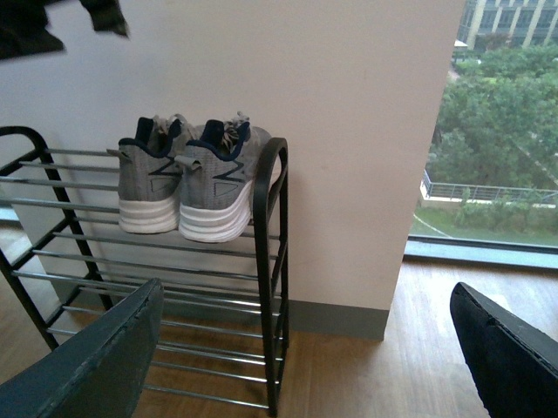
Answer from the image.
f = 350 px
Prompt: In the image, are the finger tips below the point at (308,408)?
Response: no

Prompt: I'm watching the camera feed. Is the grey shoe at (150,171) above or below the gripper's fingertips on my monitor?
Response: above

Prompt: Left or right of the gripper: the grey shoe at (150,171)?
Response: left

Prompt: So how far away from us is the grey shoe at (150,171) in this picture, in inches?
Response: around 16.2 inches

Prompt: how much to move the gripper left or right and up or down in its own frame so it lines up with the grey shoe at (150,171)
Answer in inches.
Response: 6.4 inches left, then 3.7 inches down

